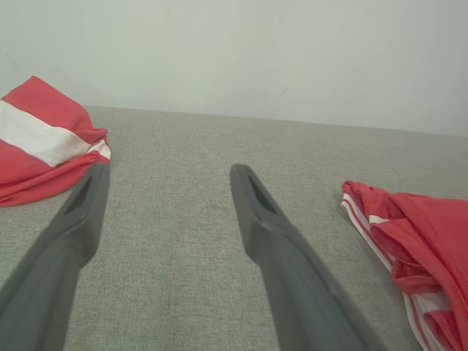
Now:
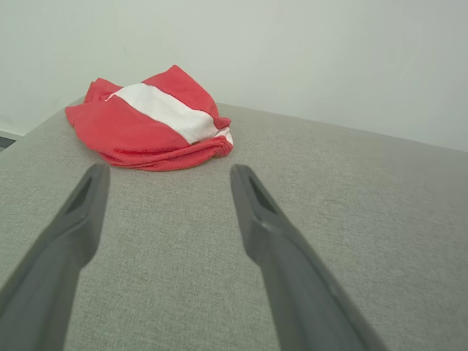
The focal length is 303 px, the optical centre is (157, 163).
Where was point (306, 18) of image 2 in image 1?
[191, 12]
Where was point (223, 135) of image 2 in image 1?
[95, 150]
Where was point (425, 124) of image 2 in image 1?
[317, 103]
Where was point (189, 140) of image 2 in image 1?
[50, 163]
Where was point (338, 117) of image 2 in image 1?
[238, 107]
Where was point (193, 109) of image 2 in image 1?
[52, 126]
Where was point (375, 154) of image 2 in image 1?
[262, 145]
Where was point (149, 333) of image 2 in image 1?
out of view
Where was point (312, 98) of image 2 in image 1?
[211, 90]
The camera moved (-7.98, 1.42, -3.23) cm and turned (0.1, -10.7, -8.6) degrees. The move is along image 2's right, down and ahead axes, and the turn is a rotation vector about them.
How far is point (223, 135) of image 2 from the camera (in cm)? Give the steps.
In image 1: (95, 150)
Lens distortion: small
With the camera's turn undone = (95, 150) rotated by (-0.1, 10.7, 8.6) degrees = (155, 146)
Shift in x = 155 - 223 = -68 px
Pixels from centre = 155 - 157 = -2 px
Depth = (focal length * move right - pixels from centre * move ahead) / shift = (303 * (-7.98) - (-2) * (-3.23)) / (-68) = (-2417.94 - 6.46) / (-68) = -2424.4 / (-68) = 35.7 cm
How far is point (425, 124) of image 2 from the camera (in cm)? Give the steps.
In image 1: (317, 103)
Lens distortion: too large to triangulate
Depth ~ 62.1 cm
